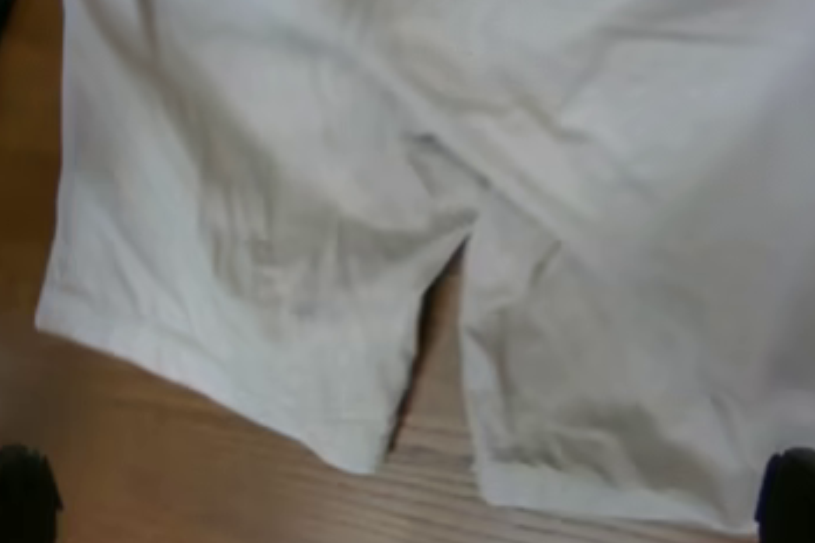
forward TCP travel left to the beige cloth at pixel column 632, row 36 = 306 mm.
